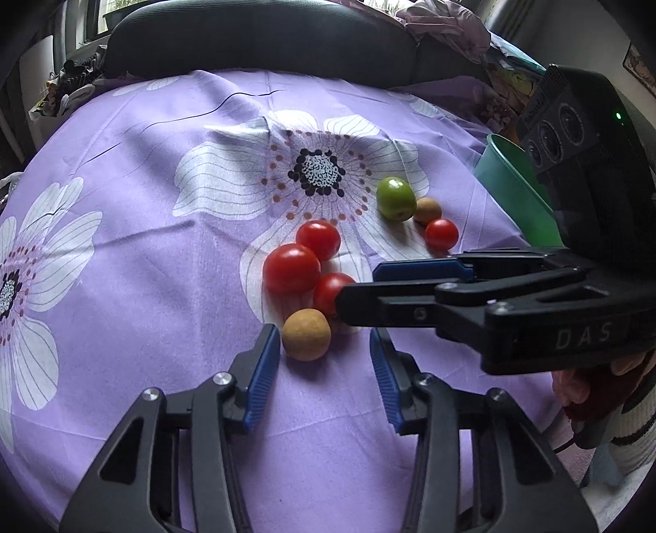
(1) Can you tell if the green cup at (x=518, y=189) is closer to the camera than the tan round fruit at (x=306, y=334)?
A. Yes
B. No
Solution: B. No
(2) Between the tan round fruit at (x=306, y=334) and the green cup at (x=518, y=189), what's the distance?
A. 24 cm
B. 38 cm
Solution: A. 24 cm
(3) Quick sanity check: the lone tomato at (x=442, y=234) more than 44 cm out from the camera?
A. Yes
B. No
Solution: B. No
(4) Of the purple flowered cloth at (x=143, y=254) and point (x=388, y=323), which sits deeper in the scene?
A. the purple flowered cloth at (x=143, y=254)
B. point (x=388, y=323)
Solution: A. the purple flowered cloth at (x=143, y=254)
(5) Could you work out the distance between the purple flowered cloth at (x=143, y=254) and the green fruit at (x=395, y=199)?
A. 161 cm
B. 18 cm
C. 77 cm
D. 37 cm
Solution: B. 18 cm
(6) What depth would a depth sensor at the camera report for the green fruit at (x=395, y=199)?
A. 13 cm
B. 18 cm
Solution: B. 18 cm
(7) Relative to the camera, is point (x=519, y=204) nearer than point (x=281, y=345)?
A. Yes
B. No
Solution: B. No
